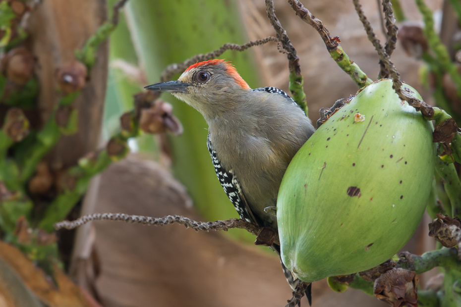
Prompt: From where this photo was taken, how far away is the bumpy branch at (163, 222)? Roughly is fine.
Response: approx. 298mm

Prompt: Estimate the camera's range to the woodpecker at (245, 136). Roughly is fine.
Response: approx. 376mm

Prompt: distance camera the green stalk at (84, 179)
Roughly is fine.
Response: approx. 490mm

